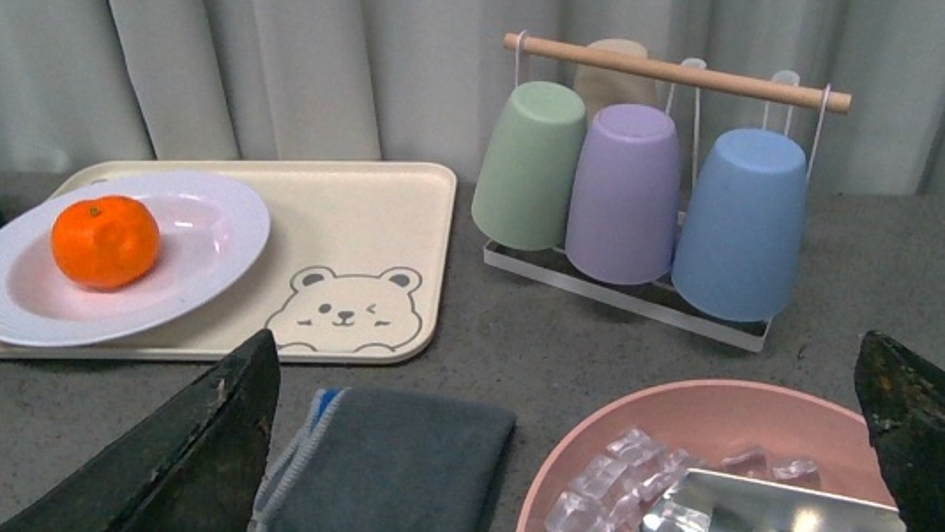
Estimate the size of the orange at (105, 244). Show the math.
Real size ≈ 6.9 cm
Opposite edges: (95, 201), (116, 287)
Apparent size = √((116 − 95)² + (287 − 201)²) = 89 px
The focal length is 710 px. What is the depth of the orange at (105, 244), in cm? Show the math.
Depth = focal length × real size / apparent size = 710 × 6.9 / 89 = 55.0 cm
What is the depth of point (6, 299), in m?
0.51
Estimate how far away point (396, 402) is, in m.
0.44
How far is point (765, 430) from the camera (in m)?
0.34
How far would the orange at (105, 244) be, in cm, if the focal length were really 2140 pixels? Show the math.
Depth = focal length × real size / apparent size = 2140 × 6.9 / 89 = 165.9 cm
